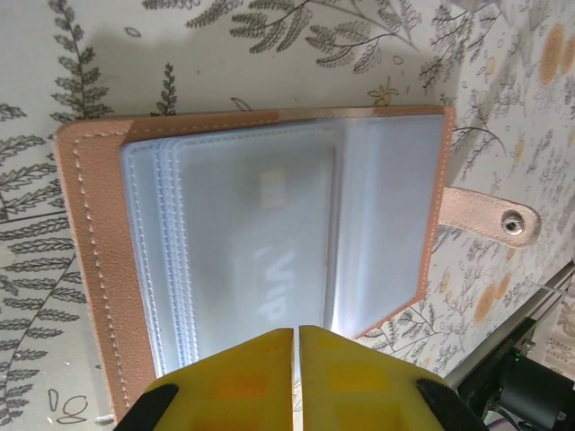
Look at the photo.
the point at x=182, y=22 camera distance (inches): 3.3
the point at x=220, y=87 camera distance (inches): 3.7
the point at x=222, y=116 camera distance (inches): 3.7
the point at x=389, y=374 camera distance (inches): 2.6
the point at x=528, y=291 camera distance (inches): 16.3
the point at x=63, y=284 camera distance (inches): 3.3
